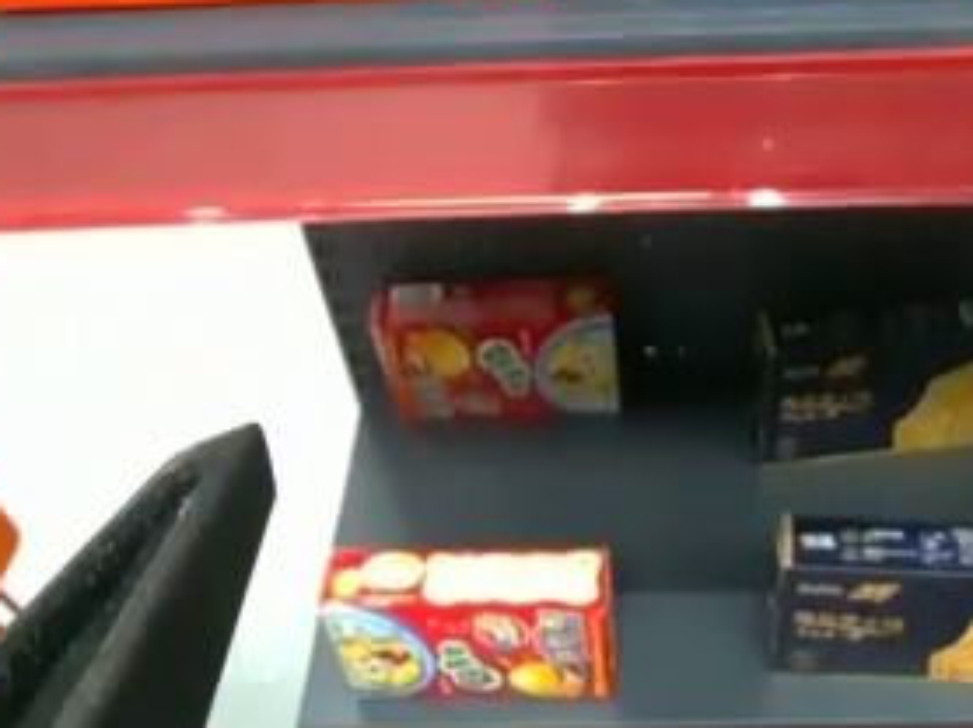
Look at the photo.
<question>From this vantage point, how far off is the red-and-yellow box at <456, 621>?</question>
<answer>60.1 cm</answer>
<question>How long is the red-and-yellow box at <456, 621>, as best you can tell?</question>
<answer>14.9 cm</answer>
